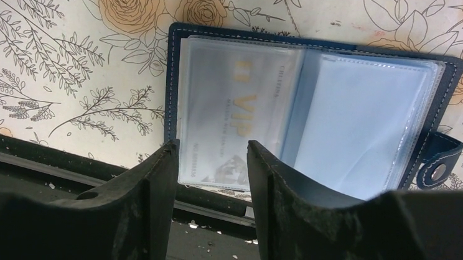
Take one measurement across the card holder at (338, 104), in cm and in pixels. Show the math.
True span ≈ 15.5 cm
Opposite edges: (166, 102), (435, 131)
Span in pixels = √((435 - 166)² + (131 - 102)²) = 271 px
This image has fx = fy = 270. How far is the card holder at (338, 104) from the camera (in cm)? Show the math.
Distance = focal length × true span / span in pixels = 270 × 15.5 / 271 = 15.4 cm
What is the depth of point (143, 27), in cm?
15.5
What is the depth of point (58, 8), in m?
0.157
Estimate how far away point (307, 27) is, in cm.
14.5
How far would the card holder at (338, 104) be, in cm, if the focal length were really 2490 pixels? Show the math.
Distance = focal length × true span / span in pixels = 2490 × 15.5 / 271 = 142.4 cm
